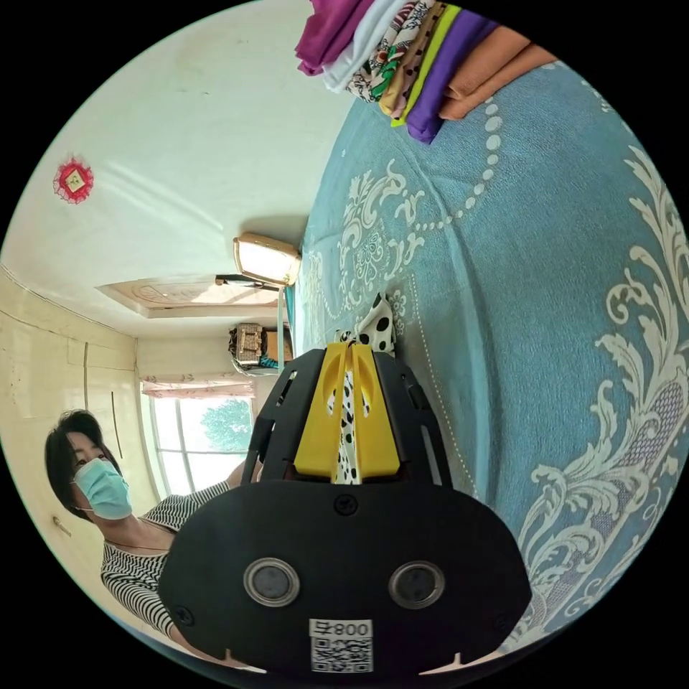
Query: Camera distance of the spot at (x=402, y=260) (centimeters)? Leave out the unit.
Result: 21.1
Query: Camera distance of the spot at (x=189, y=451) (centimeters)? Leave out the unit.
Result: 277.6
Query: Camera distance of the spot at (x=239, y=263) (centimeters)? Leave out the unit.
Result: 98.0
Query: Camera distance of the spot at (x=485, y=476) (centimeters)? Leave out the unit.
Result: 10.7
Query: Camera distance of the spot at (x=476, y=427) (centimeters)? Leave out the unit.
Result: 12.2
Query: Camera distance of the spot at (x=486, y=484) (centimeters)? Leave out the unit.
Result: 10.5
